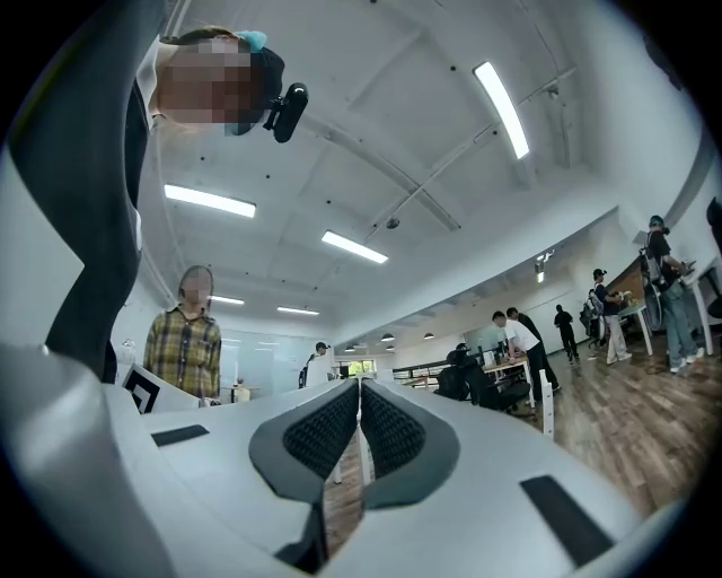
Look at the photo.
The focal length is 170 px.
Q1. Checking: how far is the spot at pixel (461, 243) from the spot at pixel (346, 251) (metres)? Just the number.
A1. 2.40

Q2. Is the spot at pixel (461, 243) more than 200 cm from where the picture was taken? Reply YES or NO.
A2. YES

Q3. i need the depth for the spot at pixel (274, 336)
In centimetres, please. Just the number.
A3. 491

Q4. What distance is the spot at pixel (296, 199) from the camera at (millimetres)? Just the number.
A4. 2423

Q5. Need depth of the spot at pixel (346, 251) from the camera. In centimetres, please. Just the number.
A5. 375

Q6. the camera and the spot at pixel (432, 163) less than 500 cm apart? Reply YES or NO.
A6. YES

